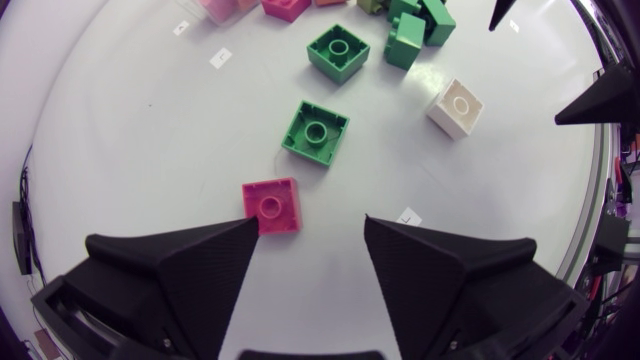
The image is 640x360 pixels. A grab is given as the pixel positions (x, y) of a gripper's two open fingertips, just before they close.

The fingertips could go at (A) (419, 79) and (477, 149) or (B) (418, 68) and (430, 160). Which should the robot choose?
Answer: A

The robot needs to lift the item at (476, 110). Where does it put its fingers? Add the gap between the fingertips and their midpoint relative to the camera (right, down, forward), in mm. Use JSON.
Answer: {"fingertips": [[424, 88], [474, 137]], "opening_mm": 55, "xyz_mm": [105, -38, 143]}

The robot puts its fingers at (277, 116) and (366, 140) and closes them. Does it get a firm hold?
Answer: Yes

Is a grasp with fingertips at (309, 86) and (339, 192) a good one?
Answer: Yes

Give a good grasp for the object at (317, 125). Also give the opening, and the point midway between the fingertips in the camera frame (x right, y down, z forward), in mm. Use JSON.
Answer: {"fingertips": [[280, 124], [355, 154]], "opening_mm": 54, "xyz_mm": [4, -16, 149]}

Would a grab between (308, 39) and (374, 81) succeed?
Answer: Yes

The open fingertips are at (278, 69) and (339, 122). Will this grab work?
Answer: No

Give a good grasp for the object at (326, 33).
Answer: [[312, 93], [359, 32]]

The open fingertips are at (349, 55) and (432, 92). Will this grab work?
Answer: No

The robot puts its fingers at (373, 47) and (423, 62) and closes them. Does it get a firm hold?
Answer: Yes

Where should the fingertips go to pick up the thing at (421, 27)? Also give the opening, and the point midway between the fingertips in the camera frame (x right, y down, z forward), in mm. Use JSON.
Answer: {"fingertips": [[373, 36], [427, 58]], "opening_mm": 46, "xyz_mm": [70, -91, 151]}

